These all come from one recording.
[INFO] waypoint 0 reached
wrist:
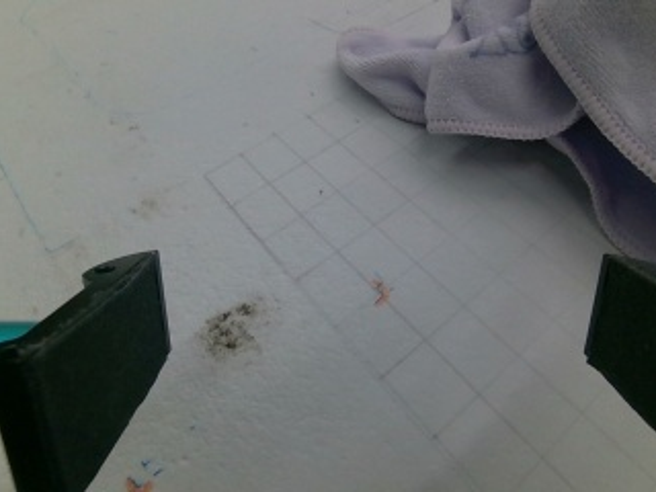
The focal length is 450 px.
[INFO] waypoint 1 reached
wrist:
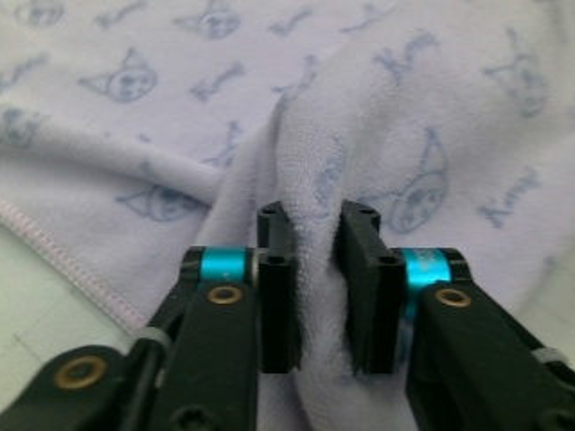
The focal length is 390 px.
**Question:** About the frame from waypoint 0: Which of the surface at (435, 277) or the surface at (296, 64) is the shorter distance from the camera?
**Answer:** the surface at (435, 277)

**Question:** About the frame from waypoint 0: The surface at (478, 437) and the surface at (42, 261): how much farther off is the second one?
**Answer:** 4.7 cm

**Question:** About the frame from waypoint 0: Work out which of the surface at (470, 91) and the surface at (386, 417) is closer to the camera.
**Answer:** the surface at (386, 417)

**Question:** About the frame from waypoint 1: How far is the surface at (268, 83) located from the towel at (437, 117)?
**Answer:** 7.4 cm

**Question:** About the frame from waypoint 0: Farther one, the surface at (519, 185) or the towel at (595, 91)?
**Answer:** the surface at (519, 185)

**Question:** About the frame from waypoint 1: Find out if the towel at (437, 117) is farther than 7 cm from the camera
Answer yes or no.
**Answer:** yes

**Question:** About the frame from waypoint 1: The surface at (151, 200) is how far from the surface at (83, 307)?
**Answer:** 4.3 cm

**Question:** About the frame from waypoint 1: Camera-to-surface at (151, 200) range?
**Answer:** 14.2 cm

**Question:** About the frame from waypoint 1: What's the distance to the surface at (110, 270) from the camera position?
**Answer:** 12.9 cm

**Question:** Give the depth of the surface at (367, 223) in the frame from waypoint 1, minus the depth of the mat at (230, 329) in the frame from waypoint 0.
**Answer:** -6.4 cm

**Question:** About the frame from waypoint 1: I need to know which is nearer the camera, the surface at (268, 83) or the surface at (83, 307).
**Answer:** the surface at (83, 307)

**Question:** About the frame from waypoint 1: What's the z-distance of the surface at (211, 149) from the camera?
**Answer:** 15.4 cm

